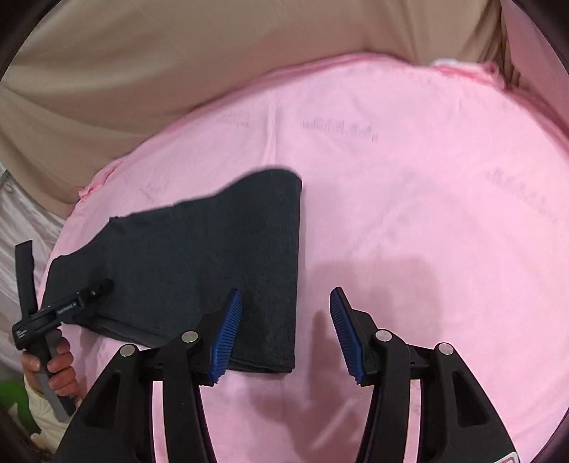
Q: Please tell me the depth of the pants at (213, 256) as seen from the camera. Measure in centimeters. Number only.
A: 15.7
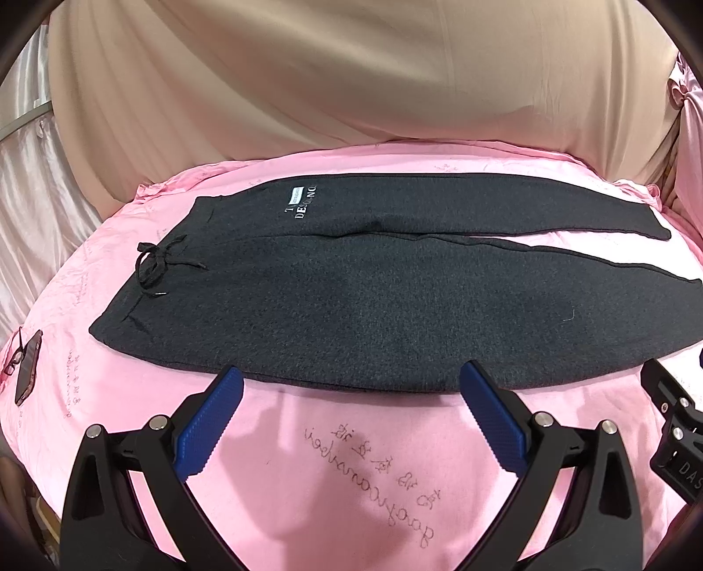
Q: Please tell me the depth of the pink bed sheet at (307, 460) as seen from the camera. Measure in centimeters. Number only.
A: 13.5
